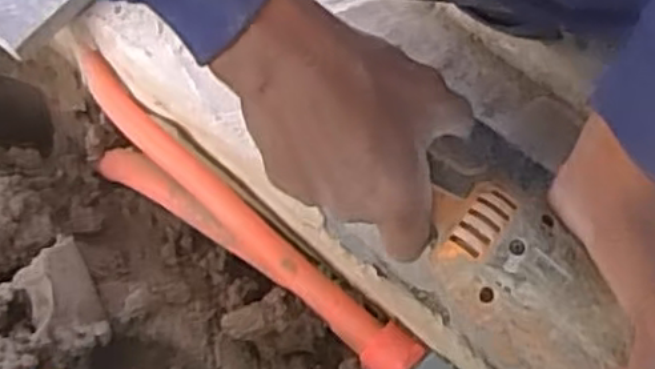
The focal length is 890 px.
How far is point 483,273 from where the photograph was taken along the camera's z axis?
422 mm

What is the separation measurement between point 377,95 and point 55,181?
1.127 feet

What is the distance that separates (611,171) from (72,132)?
421 millimetres

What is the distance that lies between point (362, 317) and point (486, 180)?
16.0 cm

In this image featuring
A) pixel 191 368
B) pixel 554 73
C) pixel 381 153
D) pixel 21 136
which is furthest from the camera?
pixel 21 136

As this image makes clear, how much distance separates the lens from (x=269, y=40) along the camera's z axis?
0.386m

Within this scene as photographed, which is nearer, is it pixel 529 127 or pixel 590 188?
pixel 590 188

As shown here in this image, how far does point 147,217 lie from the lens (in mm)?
675

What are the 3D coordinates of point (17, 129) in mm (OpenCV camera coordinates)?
(-240, -42, 701)

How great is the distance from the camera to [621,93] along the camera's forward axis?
0.392 m

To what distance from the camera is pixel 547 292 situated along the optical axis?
413mm

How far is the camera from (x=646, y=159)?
0.385m

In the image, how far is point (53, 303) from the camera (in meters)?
0.603

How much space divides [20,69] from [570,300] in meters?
0.475

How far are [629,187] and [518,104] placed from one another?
6.76 inches

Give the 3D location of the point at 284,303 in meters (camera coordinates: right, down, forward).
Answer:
(-0.029, 0.080, 0.595)

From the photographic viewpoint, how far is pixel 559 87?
0.562m

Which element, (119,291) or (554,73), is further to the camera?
(119,291)

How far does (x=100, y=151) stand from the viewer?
0.677 m

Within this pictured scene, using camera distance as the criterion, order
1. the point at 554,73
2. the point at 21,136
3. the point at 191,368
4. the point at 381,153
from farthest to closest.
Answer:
the point at 21,136
the point at 191,368
the point at 554,73
the point at 381,153

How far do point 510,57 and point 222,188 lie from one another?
0.682 feet

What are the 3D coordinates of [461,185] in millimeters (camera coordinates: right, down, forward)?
(67, 1, 440)

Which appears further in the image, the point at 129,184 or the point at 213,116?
the point at 129,184
